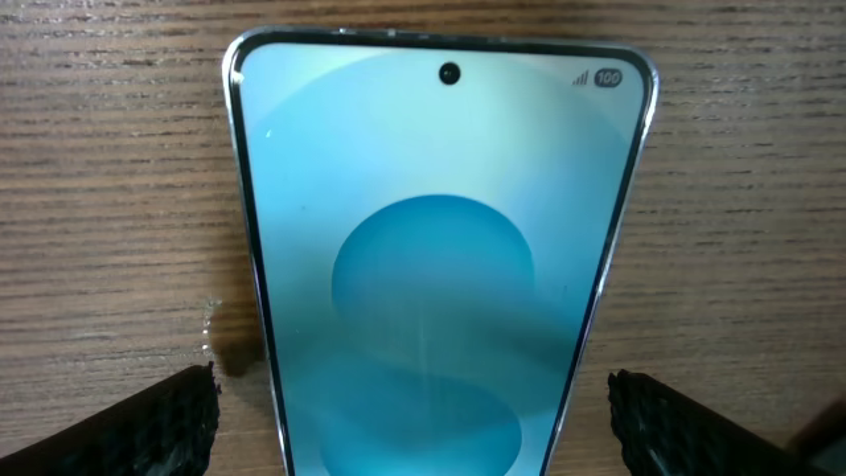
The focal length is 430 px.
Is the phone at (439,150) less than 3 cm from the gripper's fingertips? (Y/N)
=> N.
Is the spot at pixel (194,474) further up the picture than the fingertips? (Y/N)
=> N.
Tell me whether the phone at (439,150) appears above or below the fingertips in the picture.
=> Above.
